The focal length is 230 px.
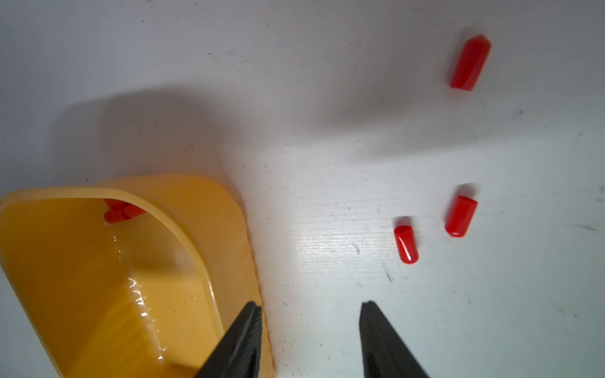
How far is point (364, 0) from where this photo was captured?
121mm

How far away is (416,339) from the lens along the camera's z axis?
0.179 m

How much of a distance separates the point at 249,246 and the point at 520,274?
0.183m

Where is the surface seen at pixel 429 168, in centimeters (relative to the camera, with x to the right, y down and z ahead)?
(7.7, -1.2, 13.9)

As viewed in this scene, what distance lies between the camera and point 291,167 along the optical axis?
160mm

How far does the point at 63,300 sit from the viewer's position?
0.184 m

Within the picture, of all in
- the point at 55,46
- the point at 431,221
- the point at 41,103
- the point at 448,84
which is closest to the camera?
the point at 448,84

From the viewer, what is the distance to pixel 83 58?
174mm

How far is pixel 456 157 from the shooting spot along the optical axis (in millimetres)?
134

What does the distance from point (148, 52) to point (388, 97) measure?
0.163 m

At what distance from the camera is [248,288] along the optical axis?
0.169 m

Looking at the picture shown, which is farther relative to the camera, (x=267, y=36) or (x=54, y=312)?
(x=54, y=312)

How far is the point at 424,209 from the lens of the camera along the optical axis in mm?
147

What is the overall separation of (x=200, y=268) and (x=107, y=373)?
0.628ft

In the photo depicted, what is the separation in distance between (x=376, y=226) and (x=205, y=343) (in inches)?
8.02

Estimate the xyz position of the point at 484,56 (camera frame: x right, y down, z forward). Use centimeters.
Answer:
(9.0, -6.1, 11.1)

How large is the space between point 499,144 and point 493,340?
130mm

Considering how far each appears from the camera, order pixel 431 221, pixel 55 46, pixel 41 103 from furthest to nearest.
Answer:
pixel 41 103 → pixel 55 46 → pixel 431 221

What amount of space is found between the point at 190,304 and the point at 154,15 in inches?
8.71

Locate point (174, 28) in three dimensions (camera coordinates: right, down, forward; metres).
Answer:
(-0.084, -0.098, 0.150)

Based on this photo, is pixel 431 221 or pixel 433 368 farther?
pixel 433 368

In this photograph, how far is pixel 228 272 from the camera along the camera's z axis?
141 millimetres

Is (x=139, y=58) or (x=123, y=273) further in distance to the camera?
(x=123, y=273)
